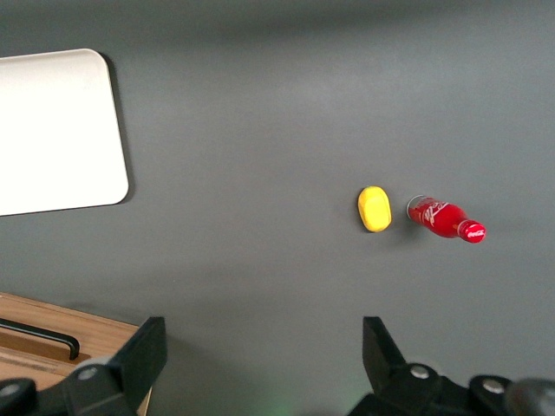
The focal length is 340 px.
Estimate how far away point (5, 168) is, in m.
0.590
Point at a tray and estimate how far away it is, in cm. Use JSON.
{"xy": [56, 130], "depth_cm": 58.0}
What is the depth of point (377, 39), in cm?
56.3
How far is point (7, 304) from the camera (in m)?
0.601
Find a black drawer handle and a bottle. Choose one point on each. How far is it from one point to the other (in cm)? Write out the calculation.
Black drawer handle: pixel (42, 333), depth ≈ 50.7 cm
Bottle: pixel (444, 219), depth ≈ 48.0 cm
Difference in the image plane ≈ 62.7 cm
Depth difference = 50.7 − 48.0 = 2.7 cm
Total distance = √(difference in the image plane² + depth difference²) = √(62.7² + 2.7²) = 62.8 cm
